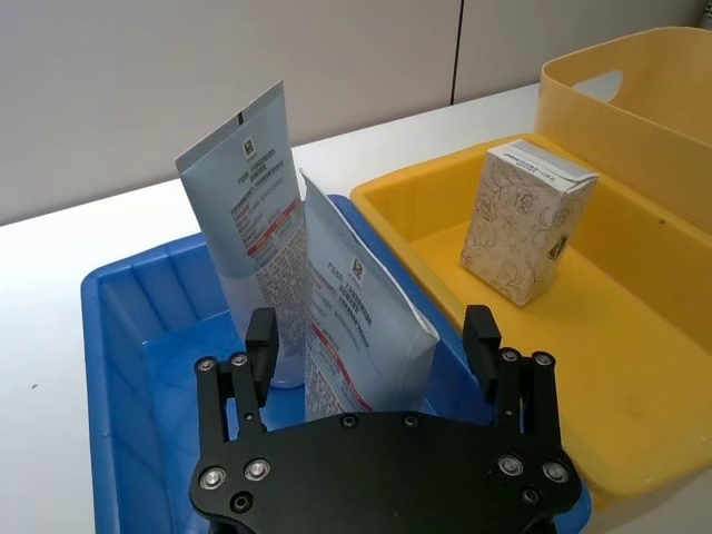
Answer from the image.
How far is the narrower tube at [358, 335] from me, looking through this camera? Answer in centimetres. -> 12.8 centimetres, roughly.
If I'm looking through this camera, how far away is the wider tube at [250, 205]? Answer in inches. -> Roughly 6.6 inches.
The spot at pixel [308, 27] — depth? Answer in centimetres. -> Approximately 42.0 centimetres.
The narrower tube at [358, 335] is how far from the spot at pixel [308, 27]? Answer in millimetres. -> About 388 millimetres.
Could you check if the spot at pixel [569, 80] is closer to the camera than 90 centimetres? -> yep
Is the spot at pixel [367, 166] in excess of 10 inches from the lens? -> yep
